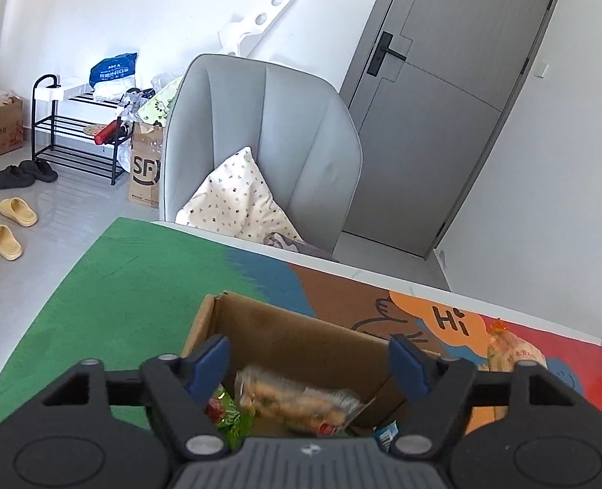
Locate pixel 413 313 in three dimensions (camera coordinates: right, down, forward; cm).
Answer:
(13.7, 8.4, 41.3)

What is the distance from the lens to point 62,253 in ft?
4.035

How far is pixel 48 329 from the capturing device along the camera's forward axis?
0.233 meters

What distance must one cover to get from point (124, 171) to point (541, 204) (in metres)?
2.054

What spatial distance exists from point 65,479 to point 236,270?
33.8 centimetres

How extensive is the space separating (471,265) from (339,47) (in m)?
1.262

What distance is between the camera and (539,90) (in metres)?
1.348

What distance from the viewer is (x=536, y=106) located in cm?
136.6

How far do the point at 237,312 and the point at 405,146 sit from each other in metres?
1.765

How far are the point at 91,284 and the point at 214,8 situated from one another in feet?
5.390

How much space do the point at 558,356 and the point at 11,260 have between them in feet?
5.607

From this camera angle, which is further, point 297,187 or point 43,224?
point 43,224

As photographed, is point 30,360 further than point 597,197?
No

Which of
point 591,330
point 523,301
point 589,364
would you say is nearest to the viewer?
point 589,364

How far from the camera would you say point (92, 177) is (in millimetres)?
1708

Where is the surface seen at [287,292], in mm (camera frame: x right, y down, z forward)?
(-14, 51, 376)

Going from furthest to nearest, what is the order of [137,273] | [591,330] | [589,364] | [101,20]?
[101,20] → [591,330] → [589,364] → [137,273]

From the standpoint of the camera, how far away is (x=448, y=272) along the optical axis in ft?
6.134

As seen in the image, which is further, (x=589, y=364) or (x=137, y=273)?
(x=589, y=364)

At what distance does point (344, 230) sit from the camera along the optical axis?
206.2 centimetres

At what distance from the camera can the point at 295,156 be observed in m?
0.814

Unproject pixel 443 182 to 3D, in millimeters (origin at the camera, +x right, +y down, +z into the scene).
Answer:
(794, -350, 1864)

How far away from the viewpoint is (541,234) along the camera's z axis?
120.6cm
